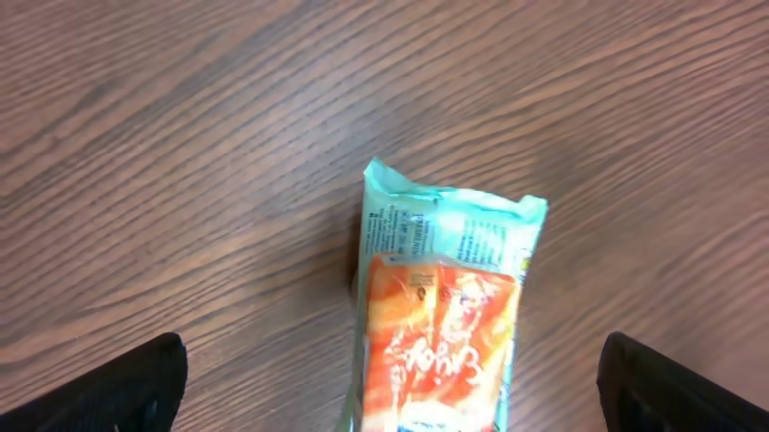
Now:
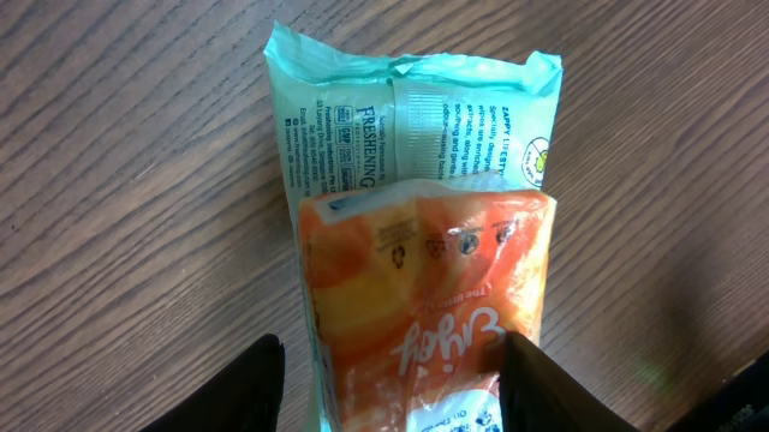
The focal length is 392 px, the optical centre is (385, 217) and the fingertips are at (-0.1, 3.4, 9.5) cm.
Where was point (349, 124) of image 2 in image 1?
[407, 222]
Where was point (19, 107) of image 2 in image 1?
[179, 170]
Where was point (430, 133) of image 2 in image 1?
[455, 235]
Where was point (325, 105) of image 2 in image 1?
[395, 208]
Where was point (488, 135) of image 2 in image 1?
[491, 242]
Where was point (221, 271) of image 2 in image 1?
[279, 312]
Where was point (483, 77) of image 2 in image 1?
[492, 206]
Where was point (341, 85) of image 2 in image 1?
[406, 198]
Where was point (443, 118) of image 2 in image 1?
[464, 227]
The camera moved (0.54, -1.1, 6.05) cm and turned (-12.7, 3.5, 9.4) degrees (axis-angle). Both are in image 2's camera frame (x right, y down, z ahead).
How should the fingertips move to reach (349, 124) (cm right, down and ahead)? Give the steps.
Same point in image 1: (407, 222)
Lens distortion: small
Corrected for the turn = (407, 222) rotated by (12.7, -3.5, -9.4) degrees = (377, 133)
Disparity in x = 377 − 349 = 28 px
Pixels from centre = 377 − 385 = -8 px
Depth = (focal length × move right − pixels from centre × move ahead) / disparity = (392 × 0.54 − (-8) × 6.05) / 28 = (211.68 − (-48.4)) / 28 = 260.08 / 28 = 9.3 cm
Right of the camera = (x − centre x) × depth / focal length = (349 − 385) × 9.3 / 392 = -0.9 cm
Down from the camera = (y − centre y) × depth / focal length = (124 − 217) × 9.3 / 392 = -2.2 cm
Offset = (right, down, depth) − fingertips = (-0.9, -2.2, 9.3) − (-0.1, 3.4, 9.5) = (-0.8, -5.6, -0.2) cm
Is that point where the fingertips would close? no
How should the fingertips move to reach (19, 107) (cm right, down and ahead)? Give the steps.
Same point in image 1: (179, 170)
Lens distortion: small
Corrected for the turn = (179, 170) rotated by (12.7, -3.5, -9.4) degrees = (125, 115)
Disparity in x = 125 − 19 = 106 px
Pixels from centre = 125 − 385 = -260 px
Depth = (focal length × move right − pixels from centre × move ahead) / disparity = (392 × 0.54 − (-260) × 6.05) / 106 = (211.68 − (-1573)) / 106 = 1784.68 / 106 = 16.8 cm
Right of the camera ≈ -15.9 cm
Down from the camera ≈ -4.8 cm
Offset = (right, down, depth) − fingertips = (-15.9, -4.8, 16.8) − (-0.1, 3.4, 9.5) = (-15.8, -8.2, 7.3) cm
Is that point where the fingertips would close? no
